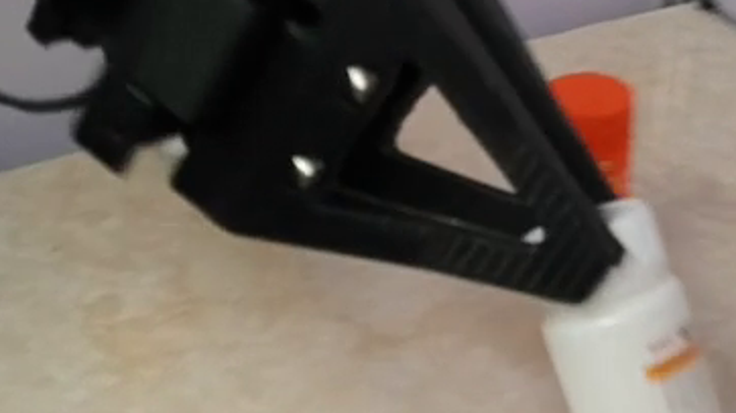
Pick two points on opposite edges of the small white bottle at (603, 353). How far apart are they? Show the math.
Actual span ≈ 3.0 cm
Edges: (555, 370), (690, 325)
Span in the image = √((690 - 555)² + (370 - 325)²) = 142 px
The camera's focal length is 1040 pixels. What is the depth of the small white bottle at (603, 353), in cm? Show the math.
Distance = focal length × actual span / span in the image = 1040 × 3.0 / 142 = 22.0 cm
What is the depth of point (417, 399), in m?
0.519
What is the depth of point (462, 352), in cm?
55.0
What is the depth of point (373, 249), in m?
0.203
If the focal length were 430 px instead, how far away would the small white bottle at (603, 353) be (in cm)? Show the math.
Distance = focal length × actual span / span in the image = 430 × 3.0 / 142 = 9.1 cm
